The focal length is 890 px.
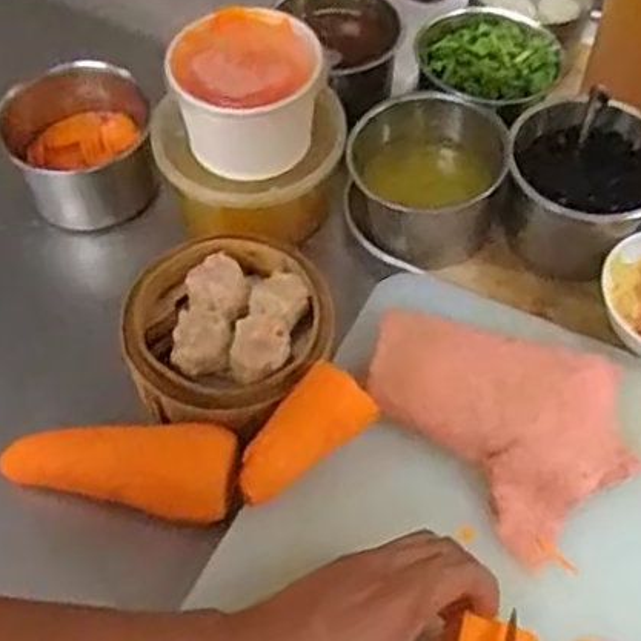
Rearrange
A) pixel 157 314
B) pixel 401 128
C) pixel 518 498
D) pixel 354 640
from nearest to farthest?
pixel 354 640, pixel 518 498, pixel 157 314, pixel 401 128

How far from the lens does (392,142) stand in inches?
28.24

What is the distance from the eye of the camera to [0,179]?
1.202 meters

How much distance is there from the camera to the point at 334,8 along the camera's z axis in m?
0.763

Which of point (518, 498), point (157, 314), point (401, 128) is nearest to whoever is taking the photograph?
point (518, 498)

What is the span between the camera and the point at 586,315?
677 mm

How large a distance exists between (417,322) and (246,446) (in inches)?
5.87

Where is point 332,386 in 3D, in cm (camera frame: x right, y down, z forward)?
(0.8, 4.2, 57.1)

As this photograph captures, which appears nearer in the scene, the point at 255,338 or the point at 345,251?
the point at 255,338

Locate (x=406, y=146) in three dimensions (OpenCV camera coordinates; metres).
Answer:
(0.070, -0.142, 0.718)

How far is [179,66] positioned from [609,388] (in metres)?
0.374

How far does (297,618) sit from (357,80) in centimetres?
44.8

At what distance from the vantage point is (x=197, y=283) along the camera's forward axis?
2.056 feet

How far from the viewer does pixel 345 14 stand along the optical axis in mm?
769

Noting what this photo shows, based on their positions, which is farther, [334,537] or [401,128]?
[401,128]

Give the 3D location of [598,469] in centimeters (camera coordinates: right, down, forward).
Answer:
(17.6, 9.4, 56.7)

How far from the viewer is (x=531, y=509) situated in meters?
0.563

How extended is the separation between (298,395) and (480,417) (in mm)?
119

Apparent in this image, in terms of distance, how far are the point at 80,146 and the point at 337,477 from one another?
1.218 feet

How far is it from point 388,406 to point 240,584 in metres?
0.147

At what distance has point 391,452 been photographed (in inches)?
22.70

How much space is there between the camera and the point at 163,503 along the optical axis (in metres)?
0.574

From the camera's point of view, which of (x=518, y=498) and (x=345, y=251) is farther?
(x=345, y=251)
